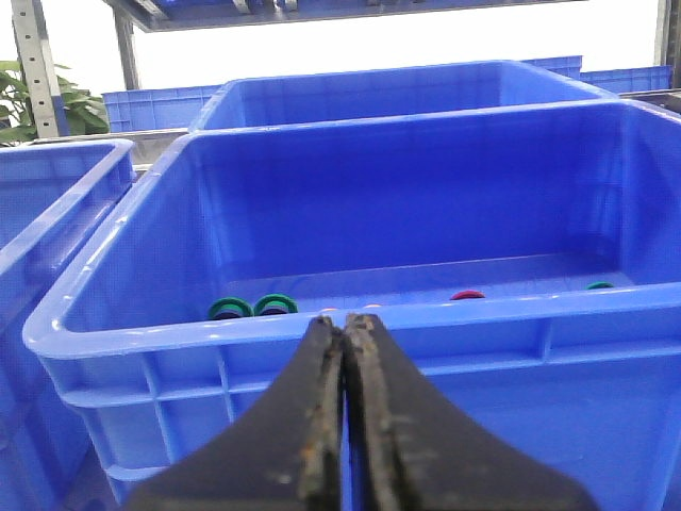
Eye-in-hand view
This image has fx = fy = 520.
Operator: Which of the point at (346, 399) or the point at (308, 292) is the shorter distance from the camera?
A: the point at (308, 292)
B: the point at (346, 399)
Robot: B
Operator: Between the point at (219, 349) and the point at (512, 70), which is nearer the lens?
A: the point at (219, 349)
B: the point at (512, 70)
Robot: A
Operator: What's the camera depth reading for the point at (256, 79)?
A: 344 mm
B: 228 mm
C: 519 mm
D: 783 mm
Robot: D
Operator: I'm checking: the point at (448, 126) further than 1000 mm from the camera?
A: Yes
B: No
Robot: B
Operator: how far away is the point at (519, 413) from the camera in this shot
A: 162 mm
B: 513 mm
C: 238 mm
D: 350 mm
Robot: C
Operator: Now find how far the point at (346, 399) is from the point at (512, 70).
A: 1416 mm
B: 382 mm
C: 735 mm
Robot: C
